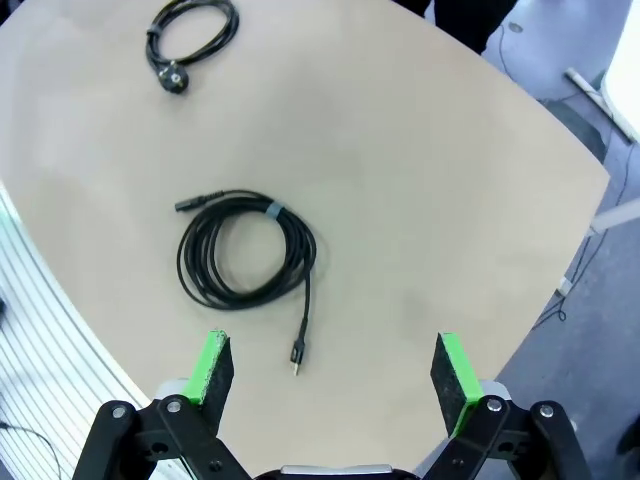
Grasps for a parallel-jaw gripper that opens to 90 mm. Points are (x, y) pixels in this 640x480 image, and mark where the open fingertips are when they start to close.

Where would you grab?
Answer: [[260, 270], [276, 314]]

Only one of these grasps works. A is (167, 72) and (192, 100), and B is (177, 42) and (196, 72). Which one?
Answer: A

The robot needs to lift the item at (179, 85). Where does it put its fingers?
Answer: [[161, 98], [197, 74]]

